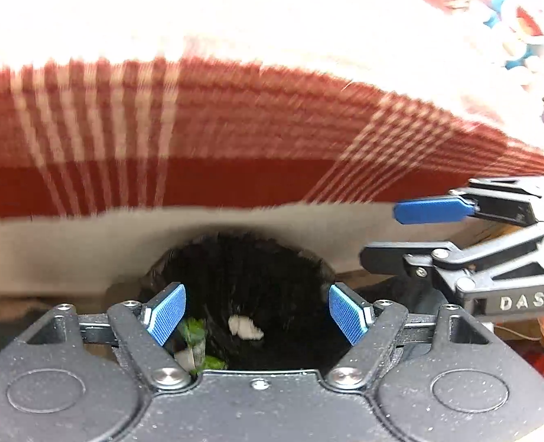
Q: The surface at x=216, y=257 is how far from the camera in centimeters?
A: The camera is 40.1 cm from the surface at x=216, y=257.
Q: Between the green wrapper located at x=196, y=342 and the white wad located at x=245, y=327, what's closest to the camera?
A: Going with the green wrapper.
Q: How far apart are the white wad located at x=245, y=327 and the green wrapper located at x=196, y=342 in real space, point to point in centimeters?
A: Best guess: 10.5 cm.
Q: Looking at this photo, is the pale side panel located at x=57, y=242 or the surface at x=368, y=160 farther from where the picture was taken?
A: The pale side panel located at x=57, y=242.
